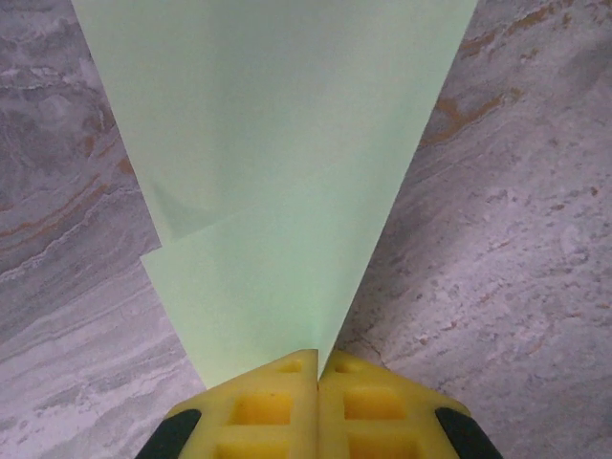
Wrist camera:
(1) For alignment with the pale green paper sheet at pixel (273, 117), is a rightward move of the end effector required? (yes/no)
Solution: no
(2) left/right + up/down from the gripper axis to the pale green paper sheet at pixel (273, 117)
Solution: You'd move 0.011 meters to the left and 0.056 meters up.
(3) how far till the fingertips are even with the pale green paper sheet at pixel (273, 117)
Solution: 0.030 meters along the approach axis.
